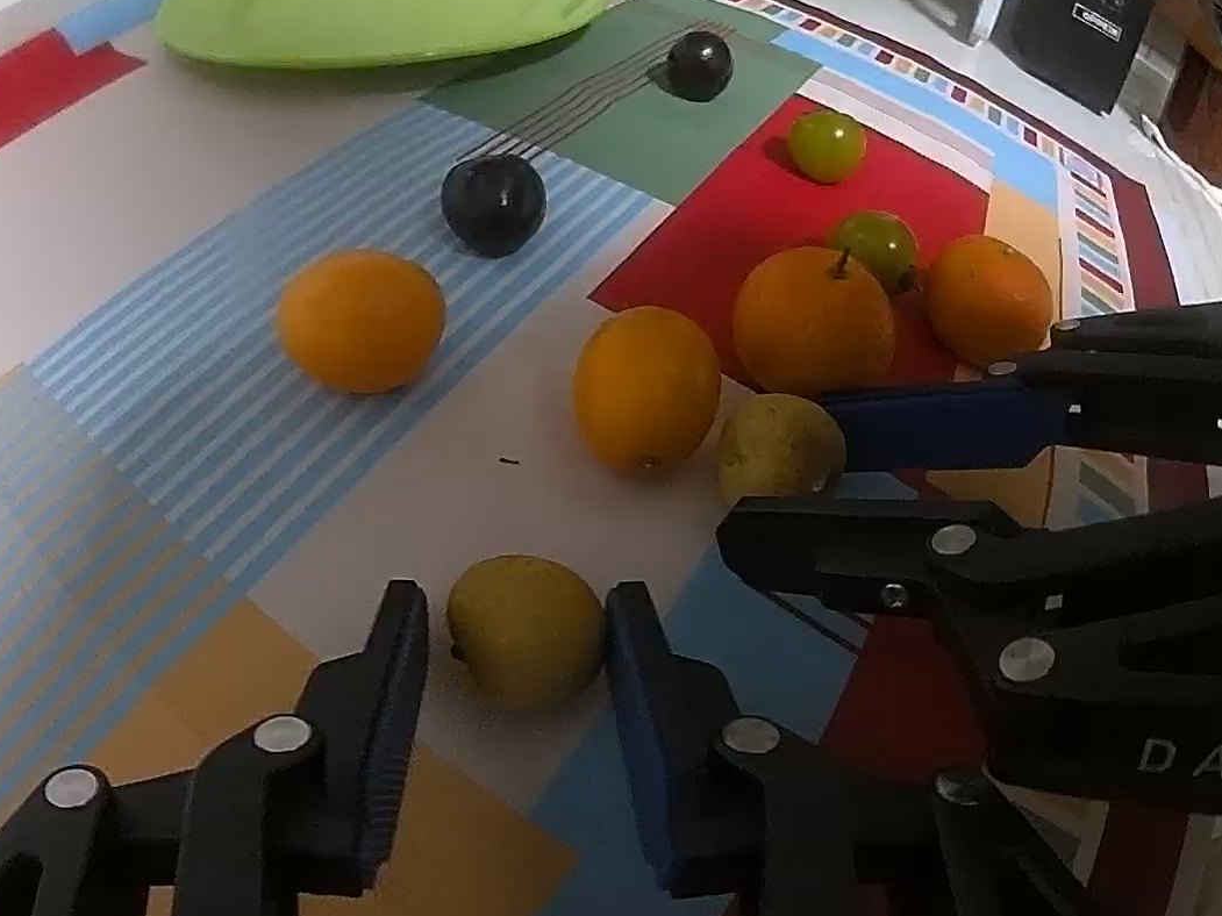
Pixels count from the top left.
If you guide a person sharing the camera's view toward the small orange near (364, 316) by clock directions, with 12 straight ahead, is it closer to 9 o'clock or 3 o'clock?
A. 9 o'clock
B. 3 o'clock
A

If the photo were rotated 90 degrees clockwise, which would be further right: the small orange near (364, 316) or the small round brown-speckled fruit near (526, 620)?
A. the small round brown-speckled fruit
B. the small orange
B

